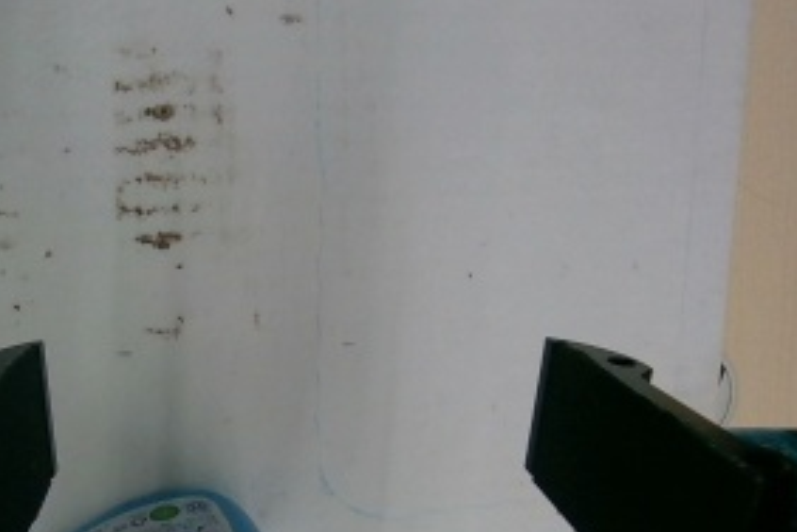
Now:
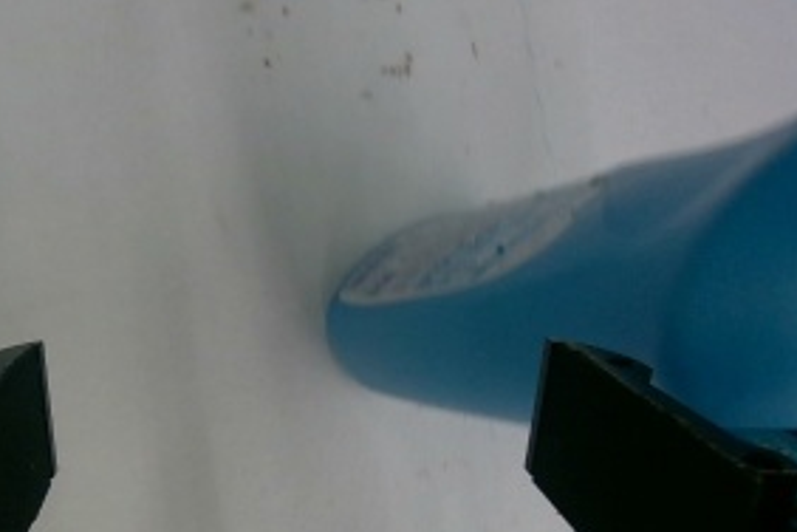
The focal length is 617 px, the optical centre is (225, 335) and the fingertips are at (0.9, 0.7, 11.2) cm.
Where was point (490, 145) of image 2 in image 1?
[254, 419]
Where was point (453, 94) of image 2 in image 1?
[225, 363]
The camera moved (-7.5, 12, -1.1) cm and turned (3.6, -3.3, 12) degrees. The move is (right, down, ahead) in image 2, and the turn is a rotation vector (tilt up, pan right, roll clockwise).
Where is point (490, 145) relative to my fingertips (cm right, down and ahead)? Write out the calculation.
Match in image 1: (254, 419)
Lens distortion: small
Without the rotation = (254, 419) rotated by (-3.6, 3.3, -12) degrees = (311, 447)
Parallax in y = 447 - 145 = 302 px
Pixels from centre = 447 - 335 = 112 px
Depth = (focal length * move down - pixels from centre * move ahead) / parallax = (617 * 12 - 112 * (-1.1)) / 302 = (7404 - (-123.2)) / 302 = 7527.2 / 302 = 24.9 cm
Right of the camera = (x - centre x) * depth / focal length = (490 - 225) * 24.9 / 617 = 10.7 cm
Down from the camera = (y - centre y) * depth / focal length = (145 - 335) * 24.9 / 617 = -7.7 cm
From the fingertips = (right, down, depth) - fingertips = (10.7, -7.7, 24.9) - (0.9, 0.7, 11.2) = (9.8, -8.4, 13.7) cm
Would closing now pinch that exact spot? no
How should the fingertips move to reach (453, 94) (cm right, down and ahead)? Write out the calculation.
Match in image 1: (225, 363)
Lens distortion: small
Without the rotation = (225, 363) rotated by (-3.6, 3.3, -12) degrees = (270, 397)
Parallax in y = 397 - 94 = 303 px
Pixels from centre = 397 - 335 = 62 px
Depth = (focal length * move down - pixels from centre * move ahead) / parallax = (617 * 12 - 62 * (-1.1)) / 303 = (7404 - (-68.2)) / 303 = 7472.2 / 303 = 24.7 cm
Right of the camera = (x - centre x) * depth / focal length = (453 - 225) * 24.7 / 617 = 9.1 cm
Down from the camera = (y - centre y) * depth / focal length = (94 - 335) * 24.7 / 617 = -9.6 cm
From the fingertips = (right, down, depth) - fingertips = (9.1, -9.6, 24.7) - (0.9, 0.7, 11.2) = (8.2, -10.3, 13.5) cm
Would closing now pinch that exact spot? no
